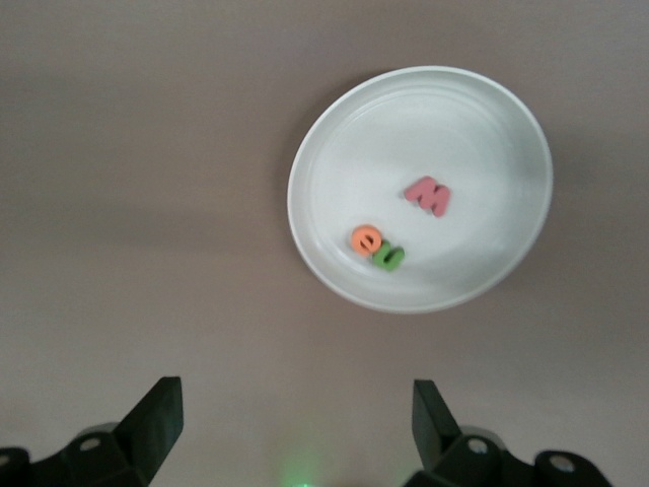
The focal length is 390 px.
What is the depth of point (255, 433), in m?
0.466
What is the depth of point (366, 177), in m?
0.309
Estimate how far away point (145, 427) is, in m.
0.119
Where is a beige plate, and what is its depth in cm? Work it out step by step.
Pixel: (335, 132)
Edges: (288, 189), (552, 189)
Apparent size = 552 - 288 = 264 px
Real size ≈ 19.7 cm
Depth = focal length × real size / apparent size = 390 × 19.7 / 264 = 29.1 cm
